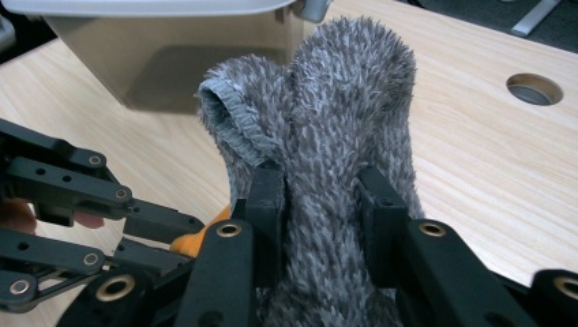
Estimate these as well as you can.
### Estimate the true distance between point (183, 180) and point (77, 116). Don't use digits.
Seventeen centimetres.

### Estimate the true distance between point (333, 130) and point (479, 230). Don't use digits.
Twenty centimetres.

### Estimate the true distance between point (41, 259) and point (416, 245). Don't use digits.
Thirteen centimetres.

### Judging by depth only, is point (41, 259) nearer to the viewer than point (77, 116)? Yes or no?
Yes.

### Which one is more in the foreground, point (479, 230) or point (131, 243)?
Point (131, 243).

